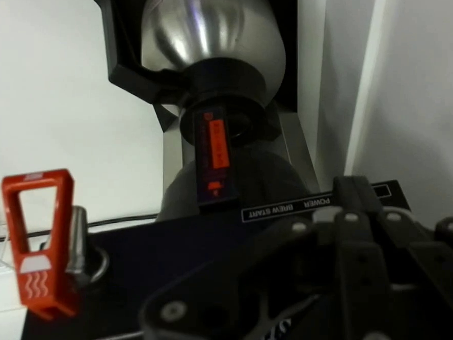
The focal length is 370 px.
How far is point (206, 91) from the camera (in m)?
0.35
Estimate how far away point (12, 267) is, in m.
0.73
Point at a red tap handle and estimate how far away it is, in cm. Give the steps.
Position in the image: (50, 251)
Edge pixels: (35, 172), (54, 319)
Span in the image = √((54 − 35)² + (319 − 172)²) = 148 px
Real span ≈ 6.6 cm
Distance = focal length × real span ÷ span in the image = 370 × 6.6 ÷ 148 = 16.5 cm
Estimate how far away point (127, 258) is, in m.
0.20
